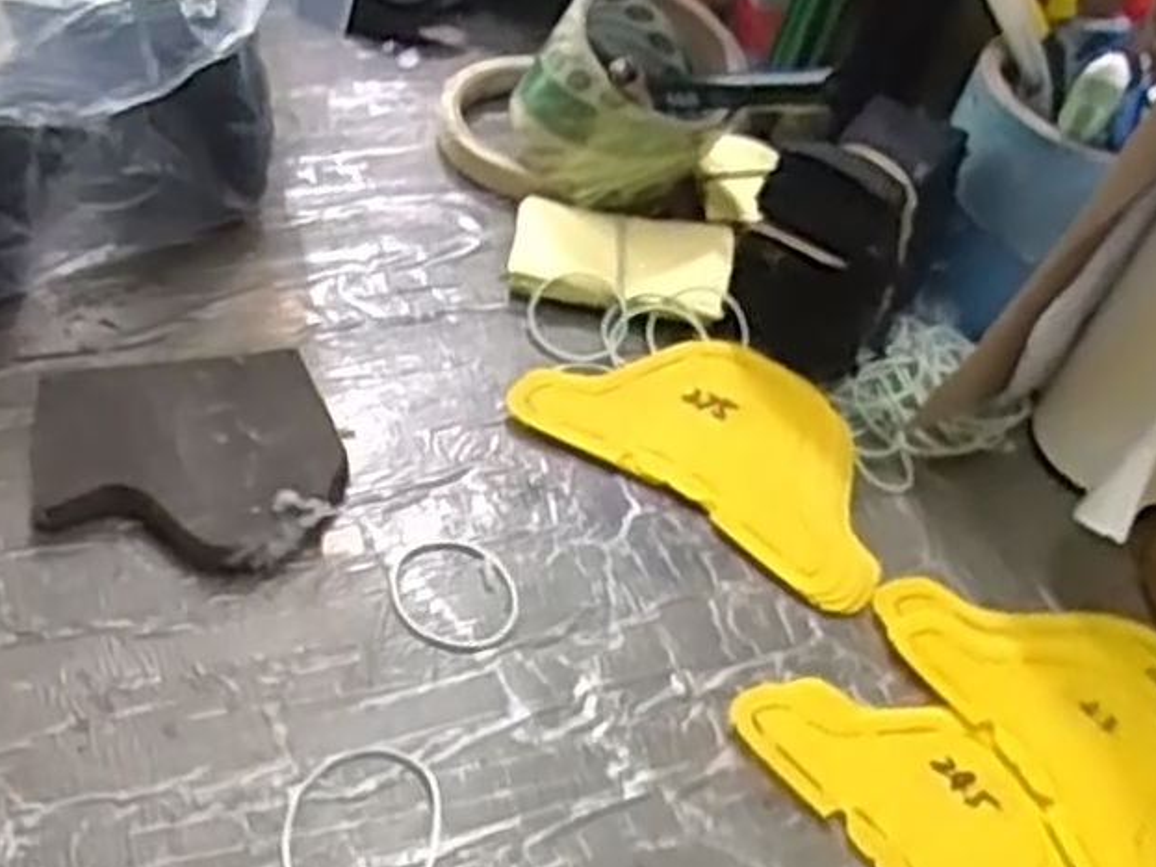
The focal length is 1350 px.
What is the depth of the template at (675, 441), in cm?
52.9
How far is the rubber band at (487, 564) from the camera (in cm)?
47.6
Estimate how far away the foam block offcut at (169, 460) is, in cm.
49.3
